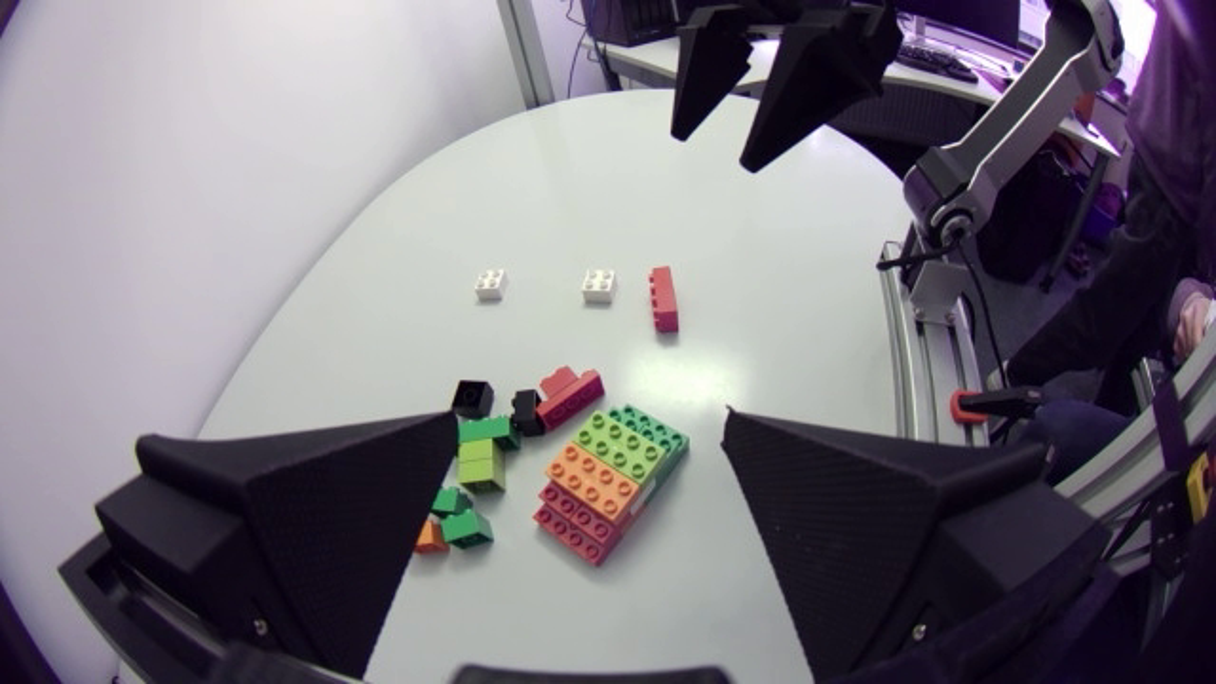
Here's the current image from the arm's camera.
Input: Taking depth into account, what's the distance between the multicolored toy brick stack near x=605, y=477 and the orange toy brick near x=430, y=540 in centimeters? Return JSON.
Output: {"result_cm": 15.3}
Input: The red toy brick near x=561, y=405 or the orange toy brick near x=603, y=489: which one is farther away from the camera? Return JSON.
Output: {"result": "red toy brick"}
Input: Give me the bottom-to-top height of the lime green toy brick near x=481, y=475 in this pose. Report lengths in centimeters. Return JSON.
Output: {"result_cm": 3.1}
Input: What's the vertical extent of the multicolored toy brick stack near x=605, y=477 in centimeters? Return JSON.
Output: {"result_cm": 6.1}
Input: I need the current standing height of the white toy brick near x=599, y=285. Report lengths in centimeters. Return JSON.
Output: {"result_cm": 2.1}
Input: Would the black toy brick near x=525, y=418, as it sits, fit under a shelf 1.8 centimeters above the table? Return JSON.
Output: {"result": false}
